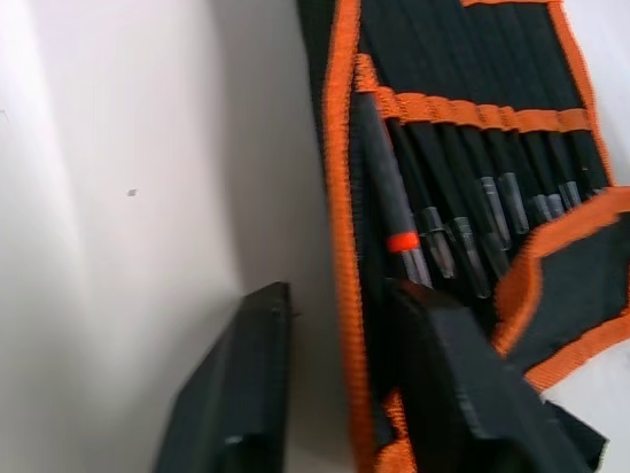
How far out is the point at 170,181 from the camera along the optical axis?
0.10 meters

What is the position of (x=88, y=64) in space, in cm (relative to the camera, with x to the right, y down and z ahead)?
(-4.9, -3.7, 9.6)

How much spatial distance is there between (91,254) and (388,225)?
64 mm

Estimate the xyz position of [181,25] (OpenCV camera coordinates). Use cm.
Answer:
(-3.3, -5.2, 11.1)

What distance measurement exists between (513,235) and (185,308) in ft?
0.33

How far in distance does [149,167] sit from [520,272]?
9.8 cm

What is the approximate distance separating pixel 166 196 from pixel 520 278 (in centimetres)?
9.3

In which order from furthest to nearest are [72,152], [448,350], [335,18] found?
1. [335,18]
2. [72,152]
3. [448,350]

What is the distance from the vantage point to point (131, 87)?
9.9 cm

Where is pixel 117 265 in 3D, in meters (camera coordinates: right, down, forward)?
(-0.038, 0.006, 0.086)

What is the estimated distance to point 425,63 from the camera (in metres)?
0.14

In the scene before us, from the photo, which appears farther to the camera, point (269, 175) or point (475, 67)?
point (475, 67)

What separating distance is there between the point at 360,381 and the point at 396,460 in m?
0.02

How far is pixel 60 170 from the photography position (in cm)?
8.6

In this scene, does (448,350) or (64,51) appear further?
(64,51)

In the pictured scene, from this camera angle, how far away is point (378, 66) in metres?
0.12

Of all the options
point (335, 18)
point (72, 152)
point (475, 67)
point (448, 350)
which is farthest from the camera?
point (475, 67)

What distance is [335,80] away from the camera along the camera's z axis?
9.8 centimetres

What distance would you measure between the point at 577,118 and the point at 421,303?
5.59 inches

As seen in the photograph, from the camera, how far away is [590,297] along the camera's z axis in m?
0.14

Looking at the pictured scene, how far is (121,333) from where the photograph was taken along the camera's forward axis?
0.268 ft

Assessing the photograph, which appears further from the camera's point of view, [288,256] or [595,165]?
[595,165]

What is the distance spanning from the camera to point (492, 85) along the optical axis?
15.8cm
